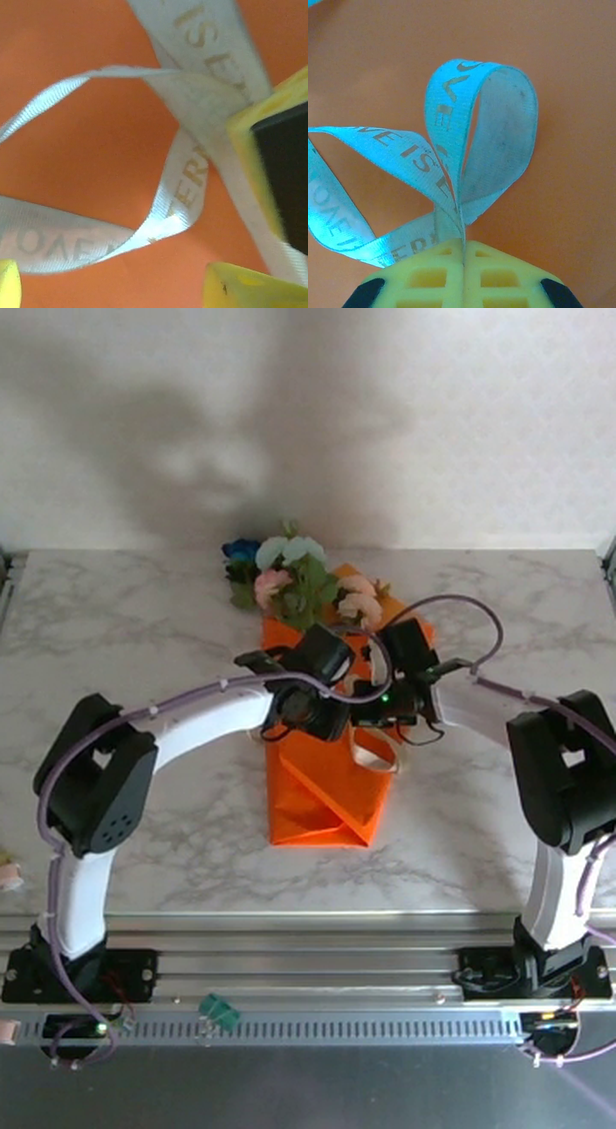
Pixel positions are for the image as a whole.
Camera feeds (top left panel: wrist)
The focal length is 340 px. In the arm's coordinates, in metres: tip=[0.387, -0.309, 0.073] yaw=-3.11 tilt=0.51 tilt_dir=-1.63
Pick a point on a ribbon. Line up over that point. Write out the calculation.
Ribbon: pixel (50, 243)
Spot straight below the gripper: (109, 257)
Offset right in the picture: about -0.021 m
Offset up in the picture: about 0.005 m
Picture right, in the arm's axes = (cos(yaw), sin(yaw)) = (cos(-3.11), sin(-3.11)) = (-1.000, -0.032)
Picture up, in the arm's axes = (-sin(yaw), cos(yaw)) = (0.032, -1.000)
Move = offset right * picture right + offset up * picture up = -0.021 * (-1.000, -0.032) + 0.005 * (0.032, -1.000) = (0.021, -0.004) m
Goal = tip + move = (0.387, -0.309) + (0.021, -0.004) = (0.408, -0.313) m
Length of the move = sqrt(0.021^2 + (-0.004)^2) = 0.021 m
Already lined up (within 0.02 m)? 0.021 >= 0.02, so no
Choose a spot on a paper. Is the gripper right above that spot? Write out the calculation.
Paper: pixel (50, 122)
Spot straight below the gripper: (109, 257)
Offset right in the picture: about -0.021 m
Offset up in the picture: about 0.046 m
Picture right, in the arm's axes = (cos(yaw), sin(yaw)) = (cos(-3.11), sin(-3.11)) = (-1.000, -0.032)
Picture up, in the arm's axes = (-sin(yaw), cos(yaw)) = (0.032, -1.000)
Move = offset right * picture right + offset up * picture up = -0.021 * (-1.000, -0.032) + 0.046 * (0.032, -1.000) = (0.022, -0.045) m
Goal = tip + move = (0.387, -0.309) + (0.022, -0.045) = (0.409, -0.354) m
Length of the move = sqrt(0.022^2 + (-0.045)^2) = 0.050 m
Lined up (within 0.02 m)? 0.050 >= 0.02, so no
